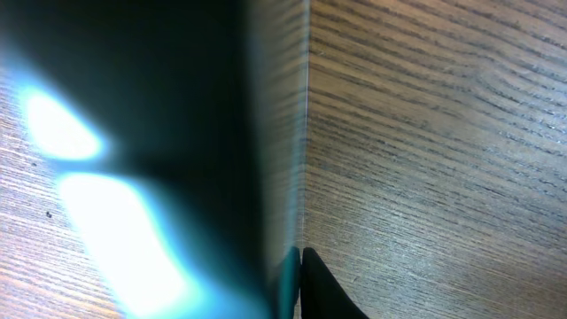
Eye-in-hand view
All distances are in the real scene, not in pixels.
<question>How far apart, point to point, are the spot at pixel column 397, row 215 and the spot at pixel column 233, row 76? Tell me briefly.</question>
<answer>That's roughly 7.0 cm.</answer>
<question>Tell me the distance from the camera to the spot at pixel column 489, row 223. Tell me briefly.</question>
<answer>Close to 9.6 cm.</answer>
<question>How far is the spot at pixel column 99, row 18 from me, looking through this camera? Tell me briefly.</question>
<answer>Maybe 7.7 cm.</answer>
<question>Need to know if the spot at pixel column 146, row 30 is further from the camera than the spot at pixel column 397, row 215.</question>
<answer>no</answer>
<question>How far from the camera would you say the spot at pixel column 524, row 209 is? Tell me briefly.</question>
<answer>About 9.2 cm.</answer>
<question>in the picture how much farther away the spot at pixel column 422, row 241 is than the spot at pixel column 233, row 76
Tell me briefly.</question>
<answer>By about 2.2 cm.</answer>
<question>How far from the spot at pixel column 99, row 18 is the spot at pixel column 146, row 30? Tell me briefly.</question>
<answer>1.3 cm or so.</answer>
